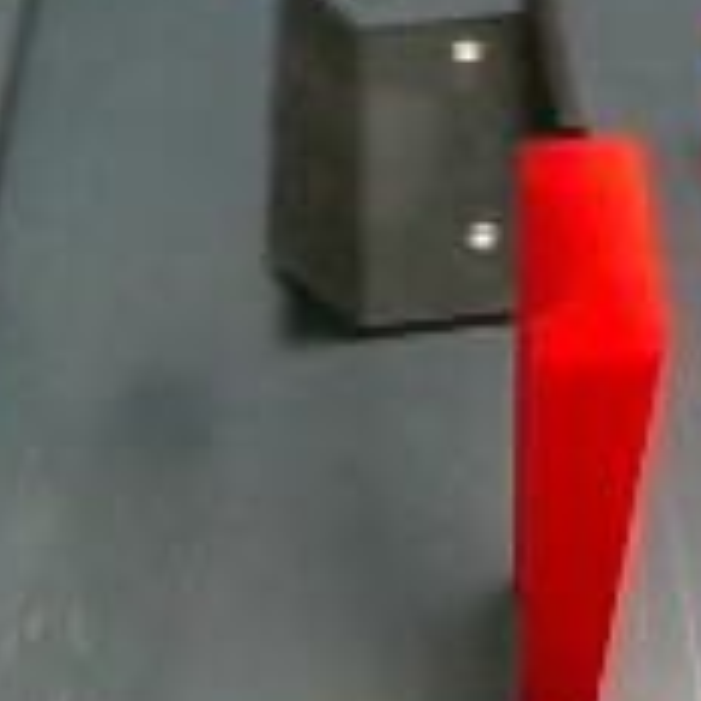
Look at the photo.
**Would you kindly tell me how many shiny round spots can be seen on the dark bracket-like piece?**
There are two shiny round spots on it.

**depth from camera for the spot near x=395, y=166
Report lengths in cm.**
Approx. 37.4cm

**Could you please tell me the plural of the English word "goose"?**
Geese

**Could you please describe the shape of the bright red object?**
A long rectangular bar

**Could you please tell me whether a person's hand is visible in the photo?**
No, it isn't

